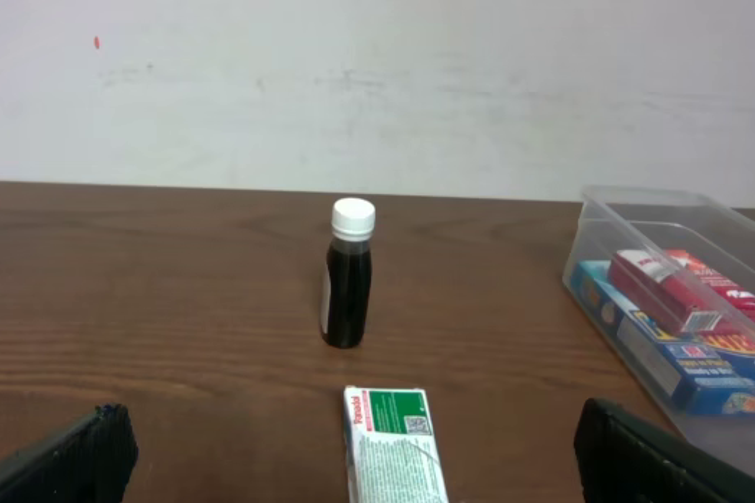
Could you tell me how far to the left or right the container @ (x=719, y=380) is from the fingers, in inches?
right: 9.9 inches
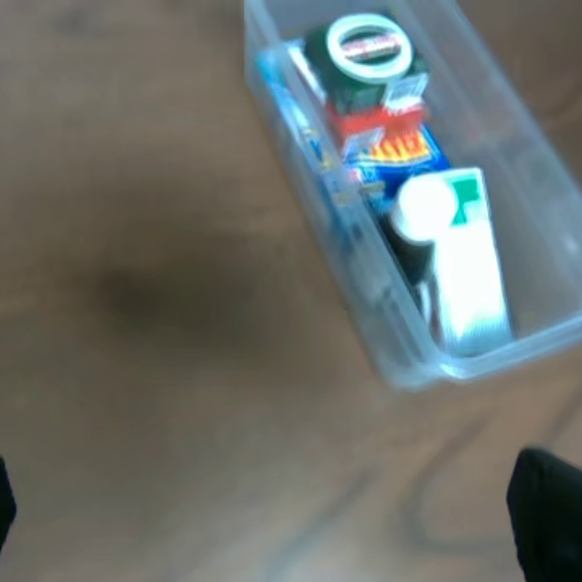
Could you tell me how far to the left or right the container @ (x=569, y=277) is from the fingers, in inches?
right: 7.8 inches
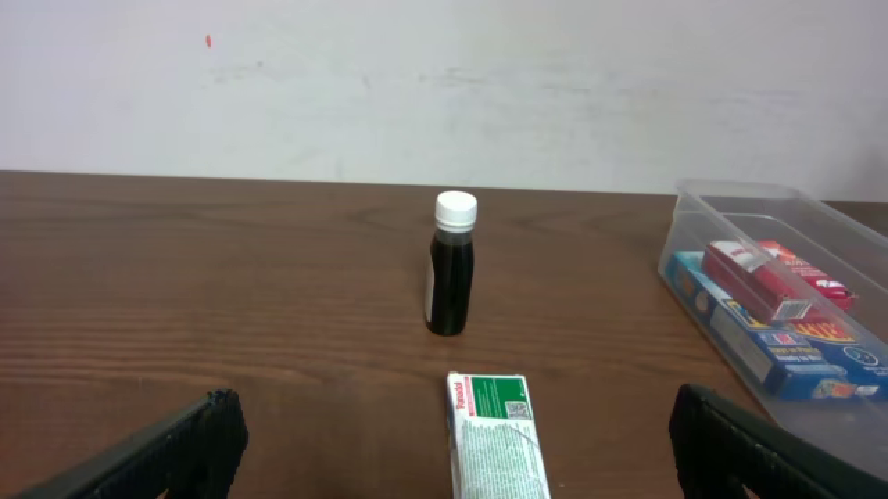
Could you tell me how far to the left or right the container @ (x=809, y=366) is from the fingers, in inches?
right: 9.9 inches
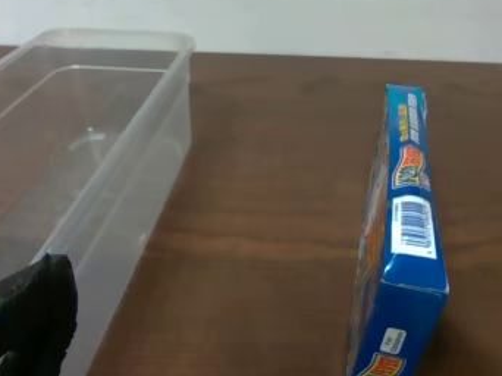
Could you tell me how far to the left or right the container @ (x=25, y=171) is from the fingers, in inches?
left: 8.7 inches
